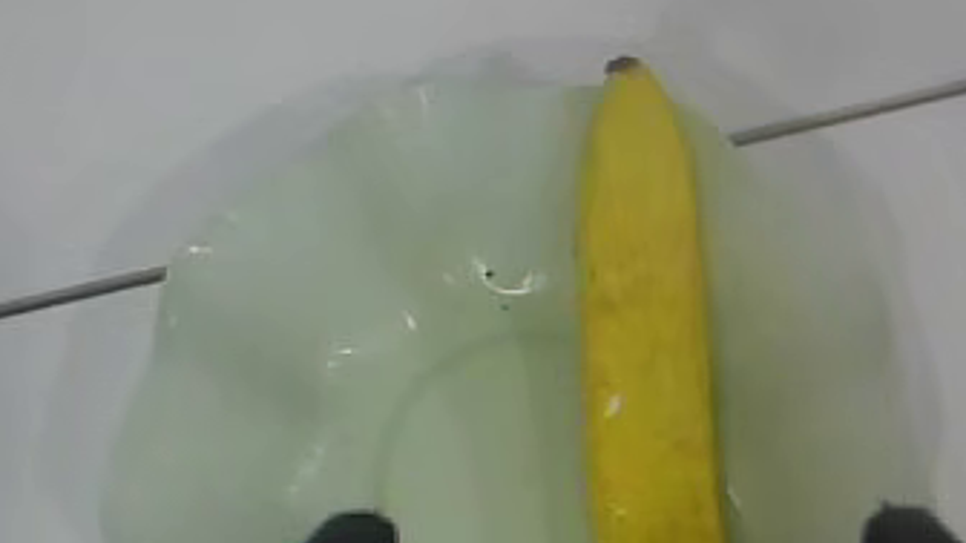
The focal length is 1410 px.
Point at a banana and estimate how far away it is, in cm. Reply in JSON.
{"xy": [659, 432], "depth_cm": 39.2}
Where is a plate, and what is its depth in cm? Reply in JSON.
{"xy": [263, 463], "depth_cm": 40.4}
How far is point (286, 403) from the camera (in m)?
0.41
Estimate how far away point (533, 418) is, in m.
0.43
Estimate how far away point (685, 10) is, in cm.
48.2
